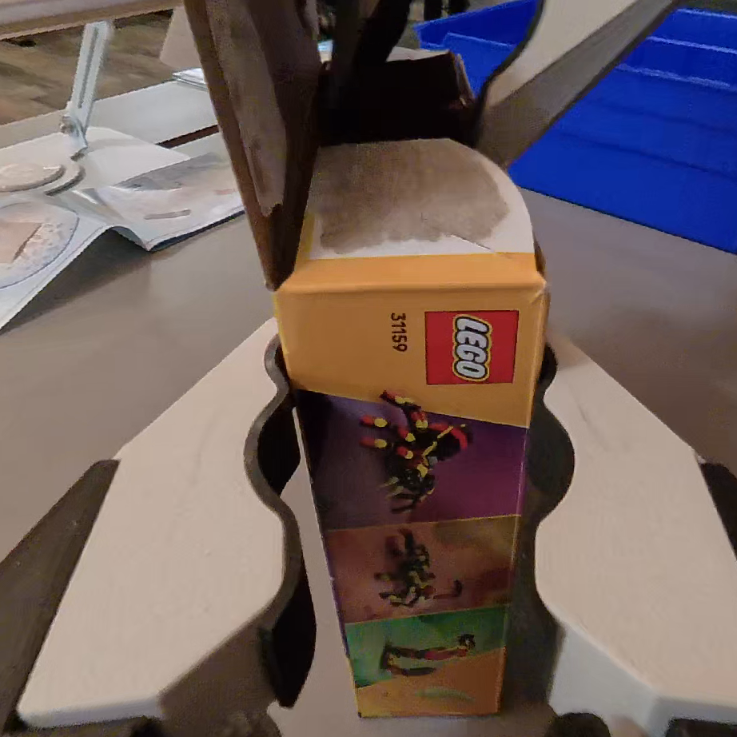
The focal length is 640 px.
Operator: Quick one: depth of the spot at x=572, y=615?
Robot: 68 mm
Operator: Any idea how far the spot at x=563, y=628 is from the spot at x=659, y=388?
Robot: 275 mm
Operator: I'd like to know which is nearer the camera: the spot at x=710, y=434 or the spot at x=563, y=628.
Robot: The spot at x=563, y=628
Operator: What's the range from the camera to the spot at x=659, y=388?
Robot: 311 mm
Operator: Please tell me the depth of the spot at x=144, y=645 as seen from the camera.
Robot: 69 mm
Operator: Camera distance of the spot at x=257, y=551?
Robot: 79 mm
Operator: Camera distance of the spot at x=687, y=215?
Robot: 419 mm
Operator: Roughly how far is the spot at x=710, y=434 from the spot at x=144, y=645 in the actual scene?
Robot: 281 mm
